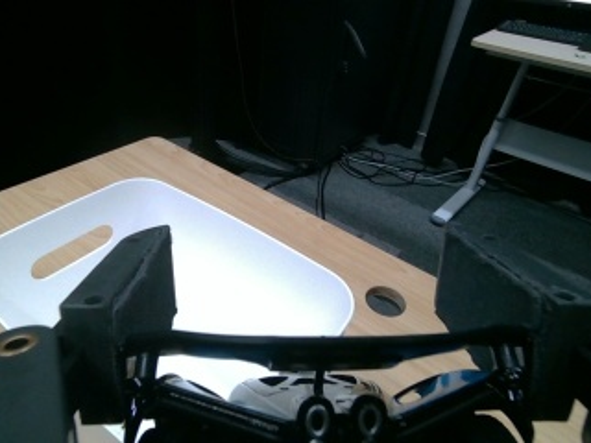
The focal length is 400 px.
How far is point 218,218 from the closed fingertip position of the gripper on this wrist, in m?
0.259

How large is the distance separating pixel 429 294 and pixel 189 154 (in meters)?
0.478

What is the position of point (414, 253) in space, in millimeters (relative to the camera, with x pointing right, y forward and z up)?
(459, 1587, -126)

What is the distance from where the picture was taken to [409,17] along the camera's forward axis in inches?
77.31

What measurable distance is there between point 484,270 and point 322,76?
1.640 meters

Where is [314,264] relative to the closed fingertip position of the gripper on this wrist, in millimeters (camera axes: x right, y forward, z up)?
(13, 204, -26)

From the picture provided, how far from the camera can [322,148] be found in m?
1.876

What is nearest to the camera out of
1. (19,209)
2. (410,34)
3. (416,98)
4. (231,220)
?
(231,220)

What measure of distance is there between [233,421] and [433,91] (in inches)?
91.39

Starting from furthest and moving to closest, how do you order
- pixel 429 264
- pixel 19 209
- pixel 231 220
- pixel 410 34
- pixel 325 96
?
1. pixel 410 34
2. pixel 325 96
3. pixel 429 264
4. pixel 19 209
5. pixel 231 220

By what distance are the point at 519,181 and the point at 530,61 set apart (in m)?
0.778

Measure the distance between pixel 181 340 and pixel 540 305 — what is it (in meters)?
0.061

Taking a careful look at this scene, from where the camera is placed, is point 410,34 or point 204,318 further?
point 410,34

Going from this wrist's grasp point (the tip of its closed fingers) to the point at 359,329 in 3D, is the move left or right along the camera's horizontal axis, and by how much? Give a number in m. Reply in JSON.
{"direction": "right", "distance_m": 0.069}

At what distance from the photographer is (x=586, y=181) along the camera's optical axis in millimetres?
1906

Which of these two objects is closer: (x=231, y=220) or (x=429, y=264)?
(x=231, y=220)

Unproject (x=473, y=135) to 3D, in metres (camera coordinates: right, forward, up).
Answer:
(0.885, 2.054, 0.428)

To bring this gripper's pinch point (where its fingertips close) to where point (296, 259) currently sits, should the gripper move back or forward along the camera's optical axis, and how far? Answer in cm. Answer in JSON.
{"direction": "forward", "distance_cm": 21.4}

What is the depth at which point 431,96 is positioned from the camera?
216.7 cm

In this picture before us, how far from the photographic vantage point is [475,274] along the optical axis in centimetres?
8.9

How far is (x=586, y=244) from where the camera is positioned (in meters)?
1.749

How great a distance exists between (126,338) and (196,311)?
1.268 ft

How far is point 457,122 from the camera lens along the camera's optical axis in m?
2.057

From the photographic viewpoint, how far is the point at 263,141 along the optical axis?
1.853 m

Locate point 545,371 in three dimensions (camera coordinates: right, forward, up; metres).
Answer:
(0.043, 0.071, -0.026)

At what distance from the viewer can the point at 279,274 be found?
34.6 centimetres

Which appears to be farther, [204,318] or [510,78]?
[510,78]
